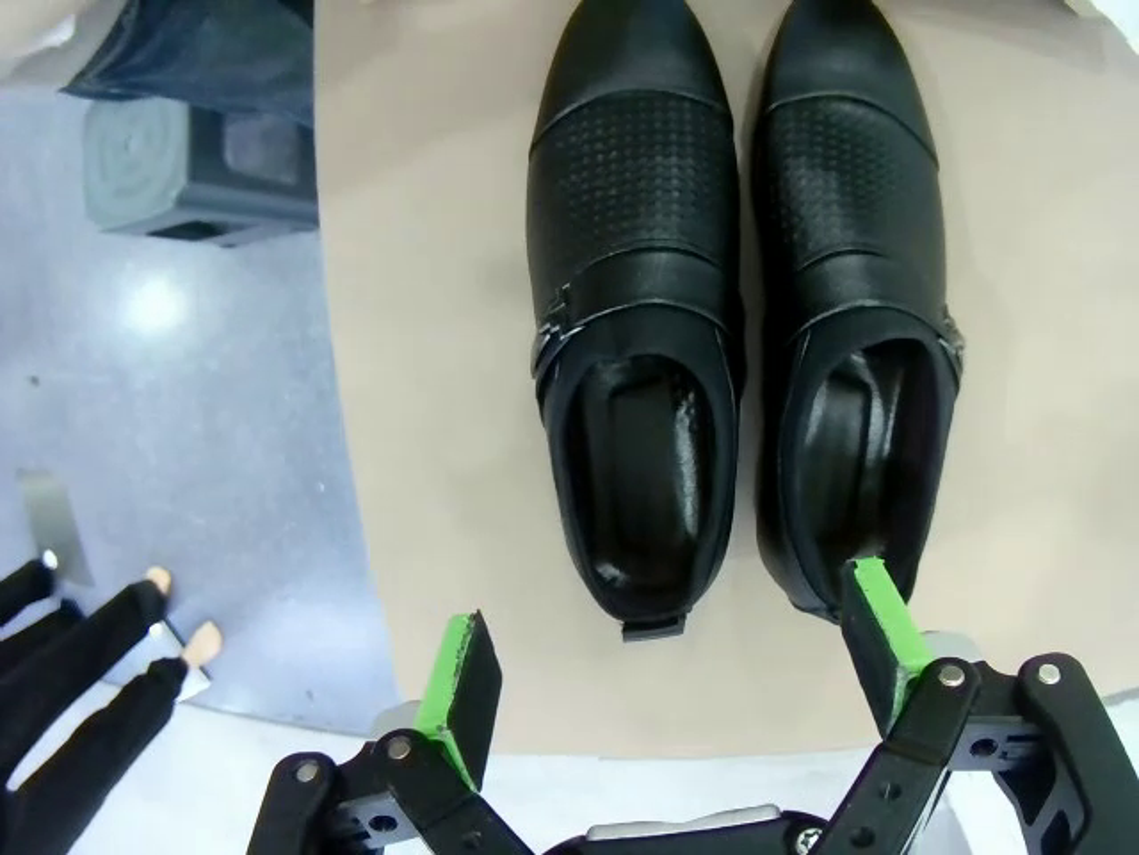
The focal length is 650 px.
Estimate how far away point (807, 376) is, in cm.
21.0
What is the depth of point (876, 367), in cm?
21.5
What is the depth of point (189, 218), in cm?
89.1
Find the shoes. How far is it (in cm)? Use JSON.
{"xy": [641, 269], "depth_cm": 20.6}
